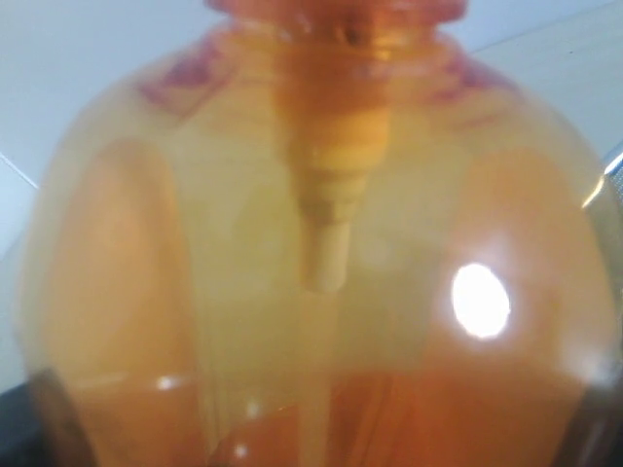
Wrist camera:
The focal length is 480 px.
- I'm trying to tell which is farther from the camera, the surface at 124,67 or the surface at 561,36. Return JSON.
- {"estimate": "surface at 124,67"}
